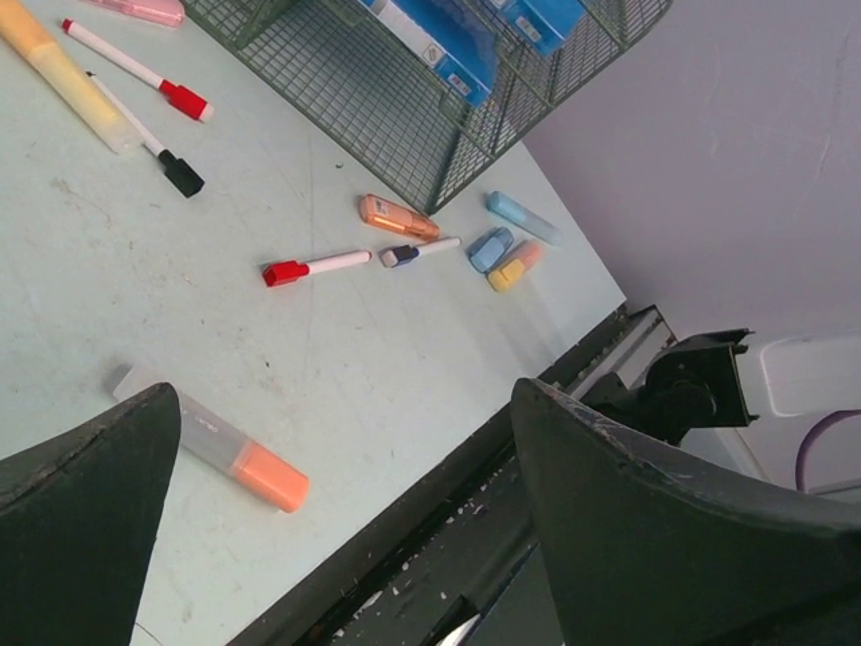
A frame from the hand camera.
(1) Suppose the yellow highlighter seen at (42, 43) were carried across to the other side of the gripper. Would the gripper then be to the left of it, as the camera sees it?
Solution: Yes.
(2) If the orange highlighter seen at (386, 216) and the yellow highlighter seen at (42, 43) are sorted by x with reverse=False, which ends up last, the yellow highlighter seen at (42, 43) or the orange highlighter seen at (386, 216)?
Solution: The orange highlighter.
